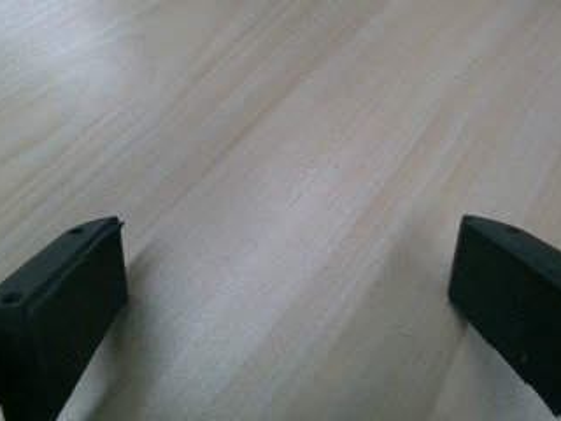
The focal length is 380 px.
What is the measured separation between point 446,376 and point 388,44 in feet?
0.393

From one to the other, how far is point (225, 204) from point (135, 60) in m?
0.072

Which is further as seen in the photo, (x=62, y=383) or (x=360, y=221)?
(x=360, y=221)

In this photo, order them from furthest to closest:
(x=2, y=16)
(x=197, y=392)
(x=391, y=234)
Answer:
(x=2, y=16), (x=391, y=234), (x=197, y=392)

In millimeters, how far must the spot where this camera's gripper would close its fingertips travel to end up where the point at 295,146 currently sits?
31

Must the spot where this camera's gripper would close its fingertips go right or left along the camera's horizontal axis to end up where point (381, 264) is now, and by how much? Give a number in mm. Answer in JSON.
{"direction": "right", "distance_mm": 27}

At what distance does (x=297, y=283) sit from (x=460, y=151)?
0.071 m

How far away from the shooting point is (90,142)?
0.121 metres

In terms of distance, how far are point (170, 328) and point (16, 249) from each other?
0.167 feet

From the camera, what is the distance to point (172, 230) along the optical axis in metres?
0.109

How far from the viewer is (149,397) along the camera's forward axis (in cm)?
8.8

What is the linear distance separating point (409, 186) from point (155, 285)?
8.1cm

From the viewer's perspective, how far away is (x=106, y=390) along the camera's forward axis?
3.47 inches

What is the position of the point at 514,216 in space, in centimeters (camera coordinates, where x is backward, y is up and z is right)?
(-11.9, -0.2, 7.0)

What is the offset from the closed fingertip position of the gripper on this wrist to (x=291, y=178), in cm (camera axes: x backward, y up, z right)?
(-0.6, 1.8, 0.3)

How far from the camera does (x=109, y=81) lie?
0.441 feet

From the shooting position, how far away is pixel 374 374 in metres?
0.095

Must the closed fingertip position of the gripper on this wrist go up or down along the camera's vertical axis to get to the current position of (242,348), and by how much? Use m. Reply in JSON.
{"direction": "down", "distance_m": 0.027}

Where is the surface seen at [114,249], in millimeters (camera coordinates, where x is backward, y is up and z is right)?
(-82, -9, -37)

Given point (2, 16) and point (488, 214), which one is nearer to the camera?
point (488, 214)

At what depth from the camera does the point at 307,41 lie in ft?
0.494

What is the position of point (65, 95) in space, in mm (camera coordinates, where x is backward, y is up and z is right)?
(-130, 41, -77)

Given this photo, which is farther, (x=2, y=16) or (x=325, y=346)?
(x=2, y=16)

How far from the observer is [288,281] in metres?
0.104

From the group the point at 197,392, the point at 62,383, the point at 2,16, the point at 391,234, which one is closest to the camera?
the point at 62,383

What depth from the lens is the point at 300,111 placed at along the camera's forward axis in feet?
0.436

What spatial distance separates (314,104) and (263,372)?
8.9 cm
